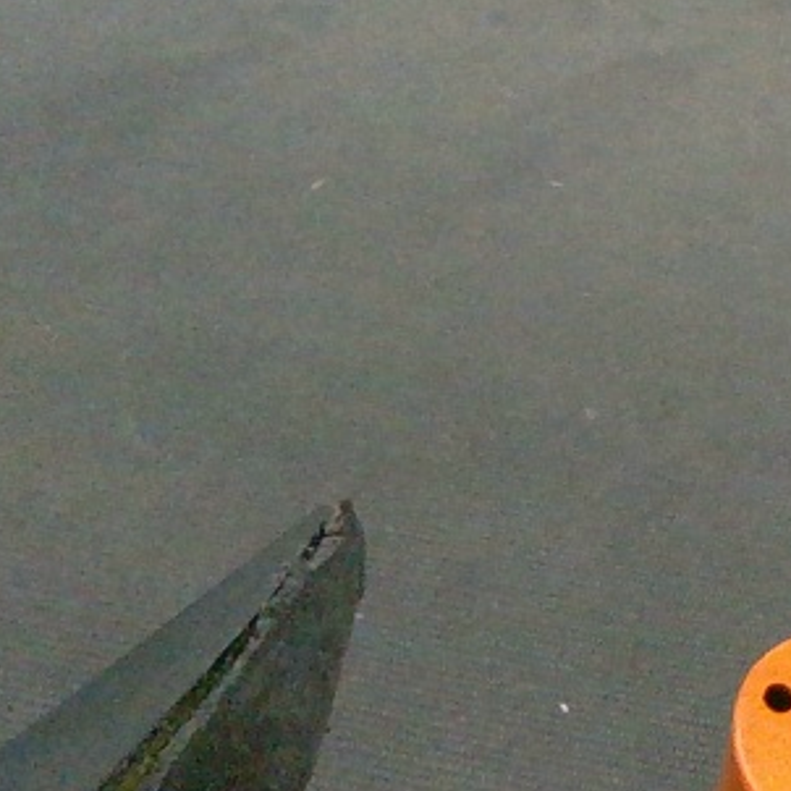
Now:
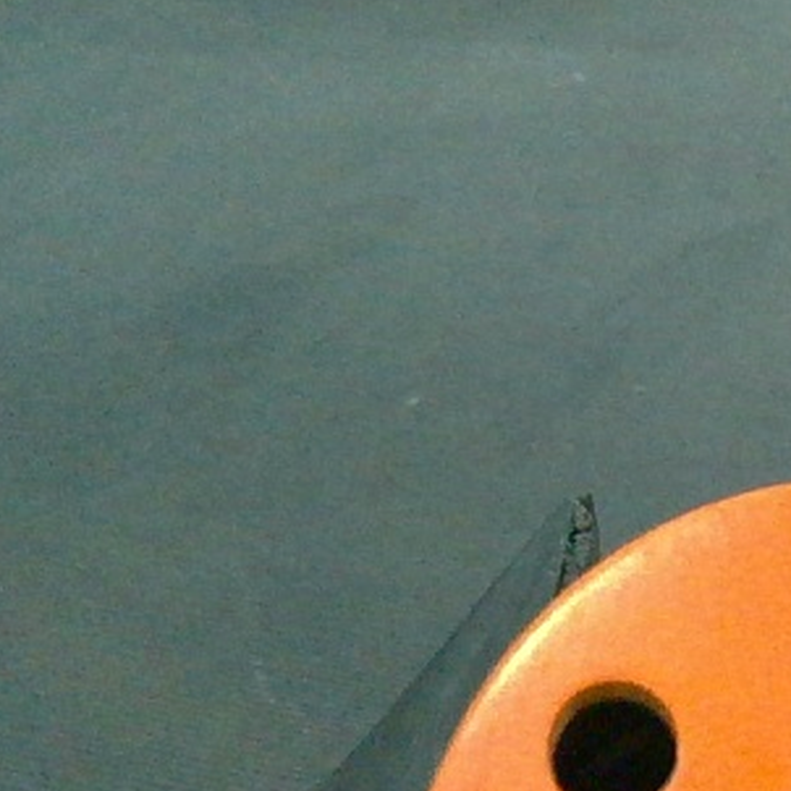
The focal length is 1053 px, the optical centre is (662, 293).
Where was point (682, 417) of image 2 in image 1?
[601, 212]
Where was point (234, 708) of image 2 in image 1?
[103, 451]
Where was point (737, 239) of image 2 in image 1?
[669, 61]
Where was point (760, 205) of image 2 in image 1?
[695, 33]
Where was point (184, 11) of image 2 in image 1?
out of view
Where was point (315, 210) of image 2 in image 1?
[223, 12]
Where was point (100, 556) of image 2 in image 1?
out of view
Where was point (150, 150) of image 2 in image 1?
out of view
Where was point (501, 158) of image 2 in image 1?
out of view
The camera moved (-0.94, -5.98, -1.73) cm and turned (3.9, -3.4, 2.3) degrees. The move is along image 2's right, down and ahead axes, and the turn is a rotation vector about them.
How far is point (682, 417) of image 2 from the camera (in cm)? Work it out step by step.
Same point in image 1: (601, 212)
Lens distortion: small
With the camera's turn undone = (601, 212) rotated by (-3.9, 3.4, -2.3) degrees = (662, 285)
Shift in y = 285 - 417 = -132 px
Pixels from centre = 285 - 293 = -8 px
Depth = (focal length × move down - pixels from centre × move ahead) / shift = (1053 × (-5.98) - (-8) × (-1.73)) / (-132) = (-6296.94 - 13.84) / (-132) = -6310.78 / (-132) = 47.8 cm
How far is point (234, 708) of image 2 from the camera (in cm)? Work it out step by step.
Same point in image 1: (103, 451)
Lens distortion: small
With the camera's turn undone = (103, 451) rotated by (-3.9, 3.4, -2.3) degrees = (182, 540)
Shift in y = 540 - 708 = -168 px
Pixels from centre = 540 - 293 = 247 px
Depth = (focal length × move down - pixels from centre × move ahead) / shift = (1053 × (-5.98) - 247 × (-1.73)) / (-168) = (-6296.94 - (-427.31)) / (-168) = -5869.63 / (-168) = 34.9 cm
